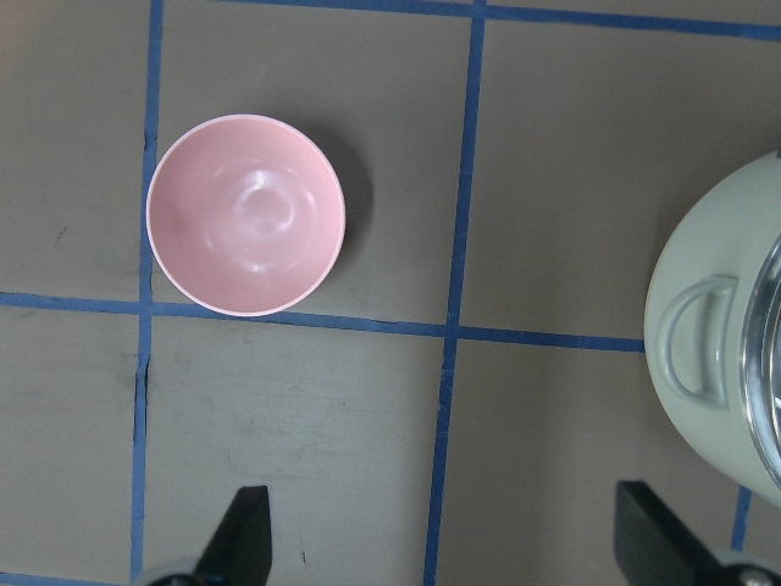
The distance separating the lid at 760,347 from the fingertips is 9 inches.
